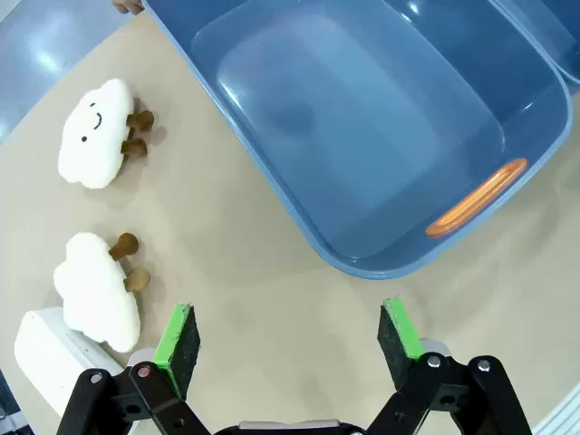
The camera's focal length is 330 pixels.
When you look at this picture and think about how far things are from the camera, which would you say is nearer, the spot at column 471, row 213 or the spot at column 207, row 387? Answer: the spot at column 471, row 213
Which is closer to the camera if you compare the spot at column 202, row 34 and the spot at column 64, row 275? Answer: the spot at column 64, row 275
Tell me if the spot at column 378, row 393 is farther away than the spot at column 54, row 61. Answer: no
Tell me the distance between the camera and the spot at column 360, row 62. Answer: around 25.2 cm
